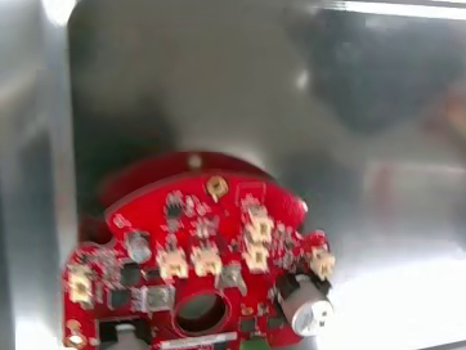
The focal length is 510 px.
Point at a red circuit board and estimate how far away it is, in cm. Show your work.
Location: (214, 214)
Edge pixels: (63, 281), (278, 275)
Span in pixels = sqrt((278 - 63)**2 + (281 - 275)**2) = 215 px
True span ~ 7.1 cm
Distance from the camera = focal length * true span / span in pixels = 510 * 7.1 / 215 = 16.8 cm
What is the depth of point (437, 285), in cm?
22.1
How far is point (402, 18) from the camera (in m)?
0.18
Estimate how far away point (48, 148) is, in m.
0.15
